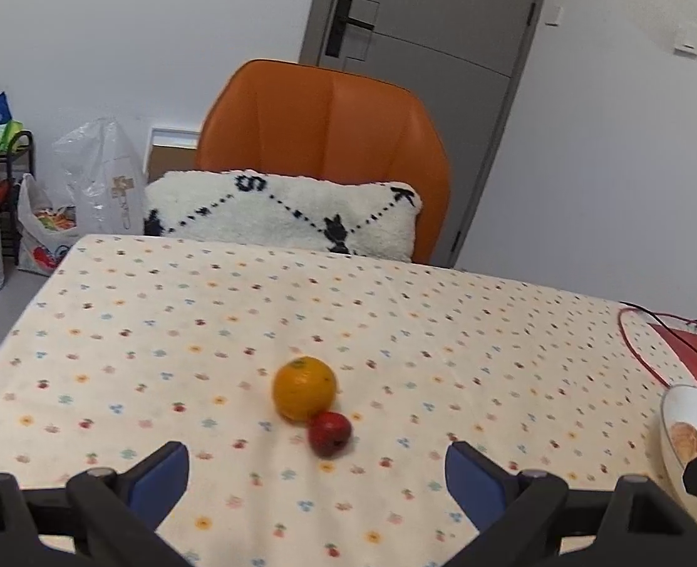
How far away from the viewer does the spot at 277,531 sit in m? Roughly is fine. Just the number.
0.2
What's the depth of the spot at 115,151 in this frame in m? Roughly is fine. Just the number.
1.4
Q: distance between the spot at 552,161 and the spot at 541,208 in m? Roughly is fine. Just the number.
0.2
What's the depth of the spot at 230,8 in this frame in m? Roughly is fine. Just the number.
1.4
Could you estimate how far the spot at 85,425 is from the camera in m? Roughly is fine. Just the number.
0.2
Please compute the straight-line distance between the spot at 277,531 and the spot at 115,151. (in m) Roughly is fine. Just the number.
1.5
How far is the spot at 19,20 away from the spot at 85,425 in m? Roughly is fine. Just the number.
1.9
